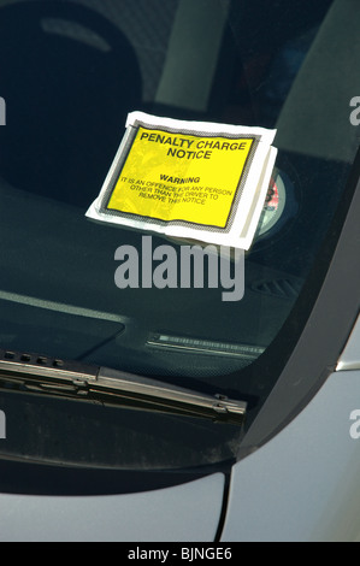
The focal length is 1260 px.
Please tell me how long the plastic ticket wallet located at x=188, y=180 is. 15.5 centimetres.
